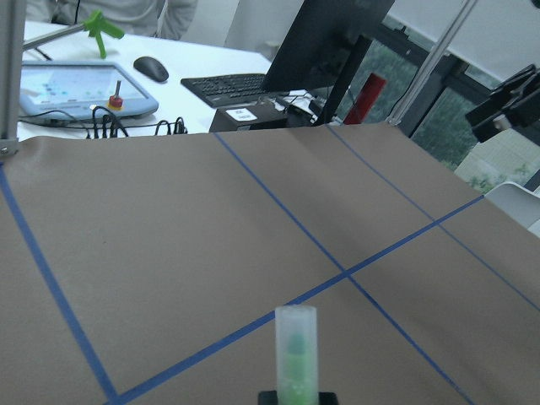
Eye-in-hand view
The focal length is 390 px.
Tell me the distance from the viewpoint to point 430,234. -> 31.7 inches
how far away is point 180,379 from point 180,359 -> 0.8 inches
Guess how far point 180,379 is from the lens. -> 15.4 inches
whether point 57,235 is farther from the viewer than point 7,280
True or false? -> true
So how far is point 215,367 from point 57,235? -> 9.4 inches
